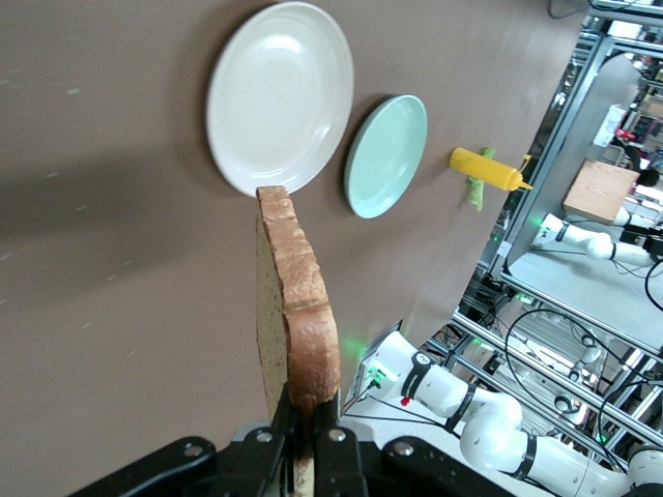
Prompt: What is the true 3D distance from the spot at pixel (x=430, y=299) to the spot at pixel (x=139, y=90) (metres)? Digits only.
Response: 1.164

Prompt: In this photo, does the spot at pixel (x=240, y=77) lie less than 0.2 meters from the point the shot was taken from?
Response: no

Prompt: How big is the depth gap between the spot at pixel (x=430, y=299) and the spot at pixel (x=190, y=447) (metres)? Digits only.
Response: 1.236

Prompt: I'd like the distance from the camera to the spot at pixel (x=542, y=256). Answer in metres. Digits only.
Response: 2.637

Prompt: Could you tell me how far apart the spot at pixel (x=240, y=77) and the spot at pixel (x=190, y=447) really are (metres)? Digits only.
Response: 0.356

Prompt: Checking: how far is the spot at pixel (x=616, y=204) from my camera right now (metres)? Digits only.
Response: 2.767

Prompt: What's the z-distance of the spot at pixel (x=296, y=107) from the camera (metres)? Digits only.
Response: 0.456

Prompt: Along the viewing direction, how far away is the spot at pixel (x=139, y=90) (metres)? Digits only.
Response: 0.323

